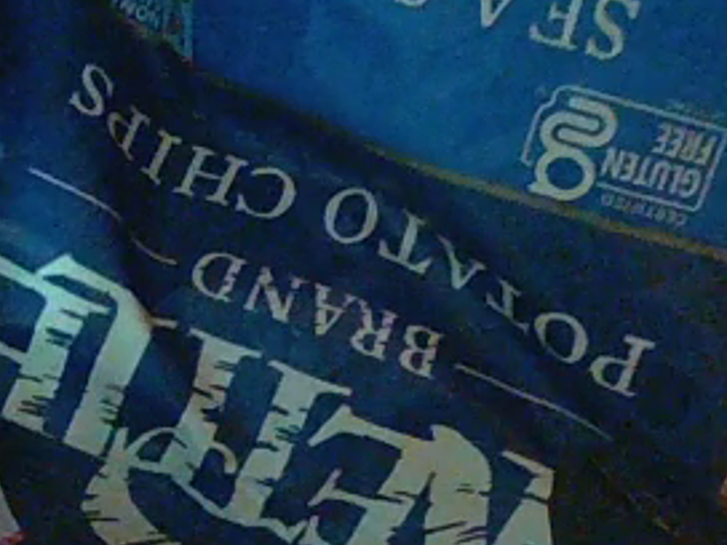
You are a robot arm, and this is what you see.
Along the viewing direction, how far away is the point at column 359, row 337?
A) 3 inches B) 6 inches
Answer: B
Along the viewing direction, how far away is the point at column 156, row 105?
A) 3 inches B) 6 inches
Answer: B
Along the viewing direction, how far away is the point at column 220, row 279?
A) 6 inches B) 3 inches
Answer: A
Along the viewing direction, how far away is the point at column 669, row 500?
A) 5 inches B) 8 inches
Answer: A
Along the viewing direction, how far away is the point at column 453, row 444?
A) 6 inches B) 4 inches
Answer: A
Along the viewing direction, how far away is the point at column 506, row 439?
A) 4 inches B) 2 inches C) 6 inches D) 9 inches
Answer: C
